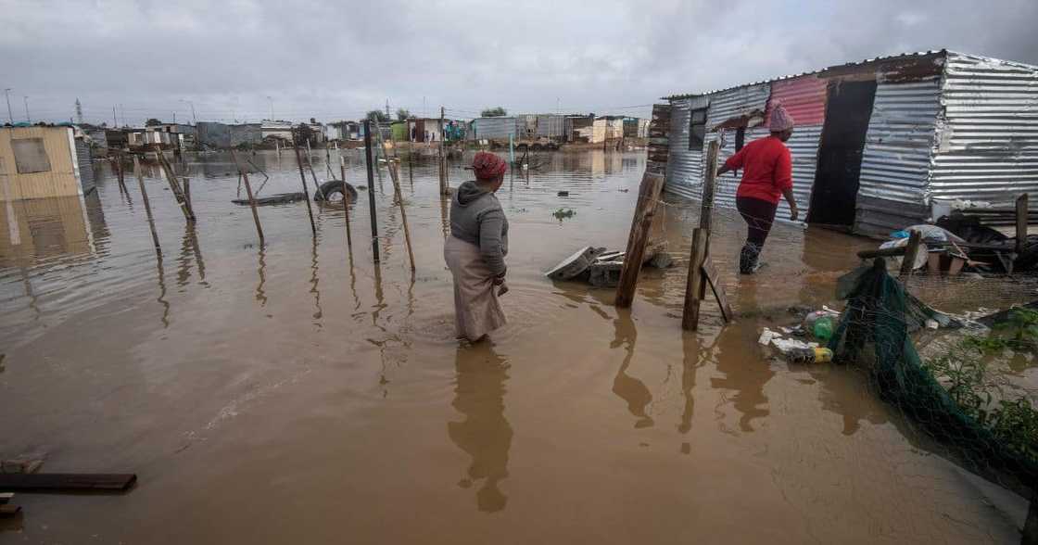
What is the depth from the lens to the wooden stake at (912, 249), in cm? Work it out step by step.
Opposite edges: (917, 229), (906, 274)
Physical size across the view ≈ 39.2 cm
Apparent size = sqrt((917 - 906)^2 + (274 - 229)^2) = 46 px
Focal length ≈ 510 px
Distance from the camera = focal length * physical size / apparent size = 510 * 39.2 / 46 = 434.6 cm
